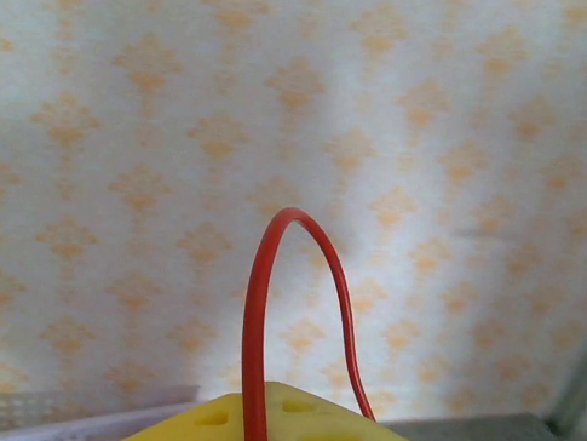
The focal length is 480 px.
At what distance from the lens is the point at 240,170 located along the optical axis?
49.4cm

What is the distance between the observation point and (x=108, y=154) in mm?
449

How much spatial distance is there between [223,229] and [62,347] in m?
0.233

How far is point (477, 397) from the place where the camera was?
2.501ft

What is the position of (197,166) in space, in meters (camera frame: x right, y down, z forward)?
(-0.097, -0.054, 0.479)

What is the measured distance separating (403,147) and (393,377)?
34.5cm

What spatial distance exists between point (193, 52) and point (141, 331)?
0.317 meters

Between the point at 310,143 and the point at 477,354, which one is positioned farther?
the point at 477,354

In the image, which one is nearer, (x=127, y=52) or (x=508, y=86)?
(x=127, y=52)

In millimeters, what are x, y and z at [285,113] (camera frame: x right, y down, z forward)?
(-9, -107, 481)

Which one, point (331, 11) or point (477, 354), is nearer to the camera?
point (331, 11)

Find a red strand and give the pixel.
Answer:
[263, 258]

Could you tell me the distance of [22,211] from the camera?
44.8 cm

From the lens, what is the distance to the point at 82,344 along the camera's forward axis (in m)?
0.529

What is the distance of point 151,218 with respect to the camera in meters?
0.489

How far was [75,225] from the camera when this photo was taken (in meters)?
0.469

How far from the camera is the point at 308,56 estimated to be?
1.519 ft

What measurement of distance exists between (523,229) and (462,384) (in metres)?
0.264
